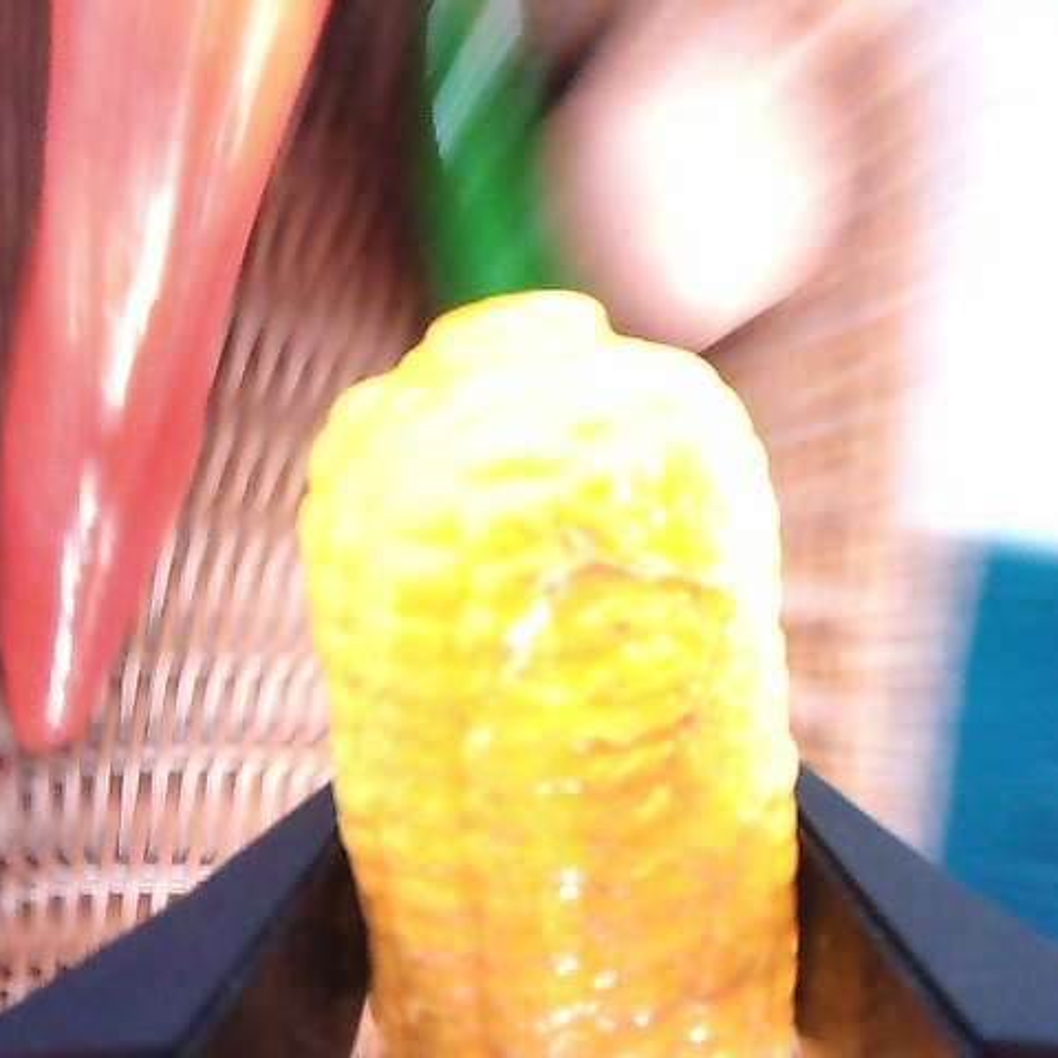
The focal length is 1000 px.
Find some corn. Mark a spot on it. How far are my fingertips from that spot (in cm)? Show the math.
Where the fingertips would meet: pixel (584, 770), depth ~ 12.3 cm
Corn: pixel (556, 708), depth ~ 7.8 cm
Forward = object depth - fingertip depth = 7.8 - 12.3 = -4.5 cm
Right of the fingertips ~ -0.3 cm
Down from the fingertips ~ -1.6 cm
Distance = sqrt(forward**2 + right**2 + down**2) = sqrt((-4.5)**2 + (-0.3)**2 + (-1.6)**2) = 4.8 cm
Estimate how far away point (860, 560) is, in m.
0.204
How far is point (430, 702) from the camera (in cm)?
8.0
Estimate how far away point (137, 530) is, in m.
0.174
